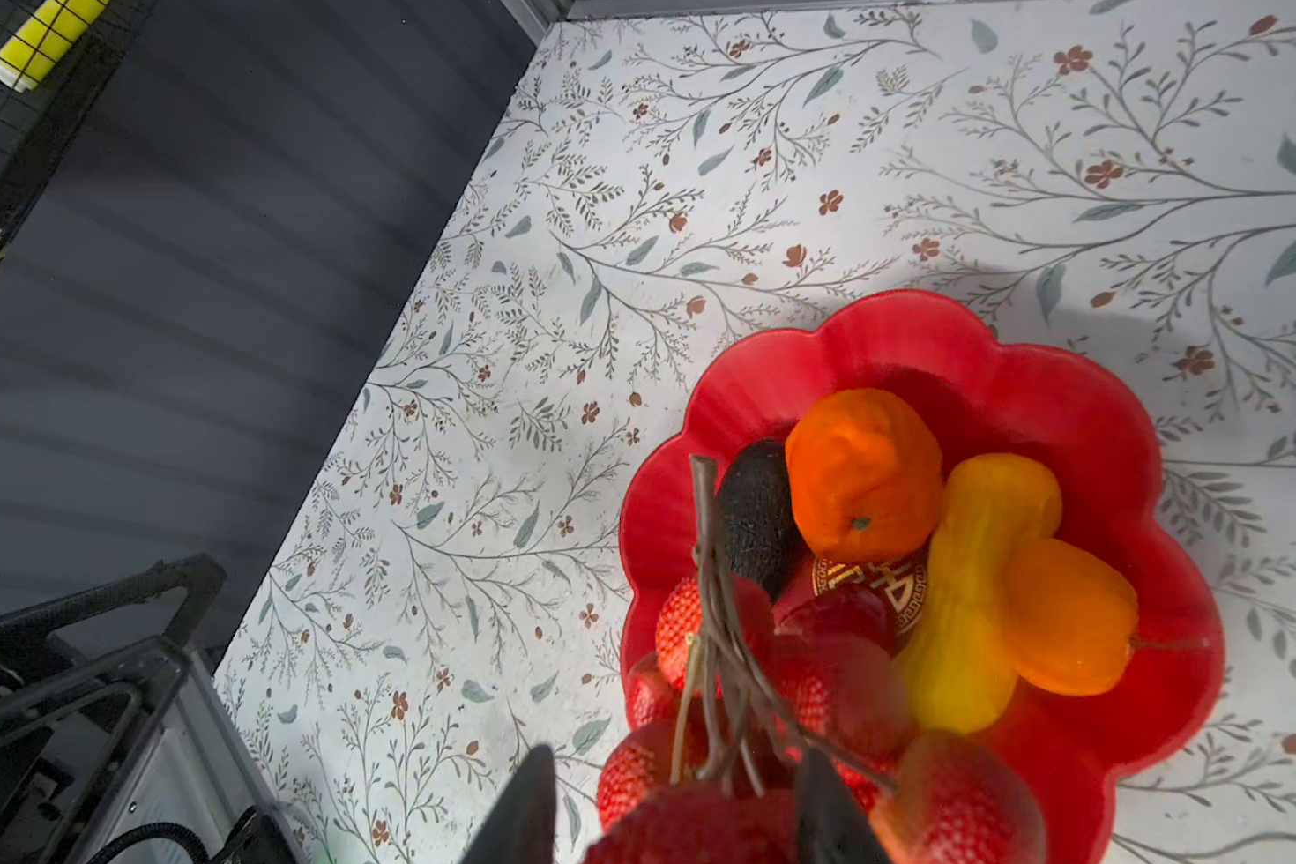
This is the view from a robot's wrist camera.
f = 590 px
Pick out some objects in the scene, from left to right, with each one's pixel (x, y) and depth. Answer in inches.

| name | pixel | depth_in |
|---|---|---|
| dark green avocado | [763, 540] | 11.6 |
| orange fruit | [864, 467] | 10.0 |
| yellow squash | [958, 671] | 9.5 |
| orange fruit | [1072, 618] | 8.4 |

